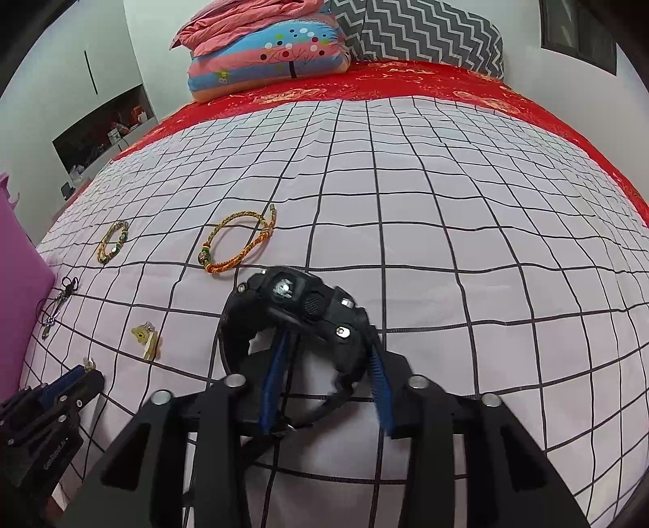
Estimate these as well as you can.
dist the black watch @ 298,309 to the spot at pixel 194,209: 19 centimetres
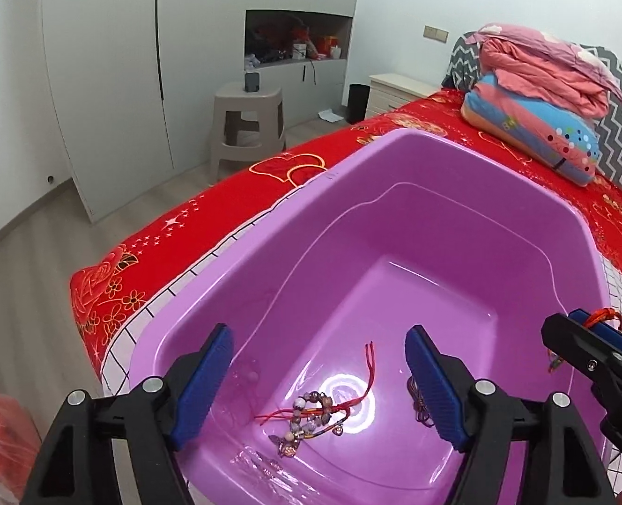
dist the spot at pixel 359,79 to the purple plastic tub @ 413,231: 214 centimetres
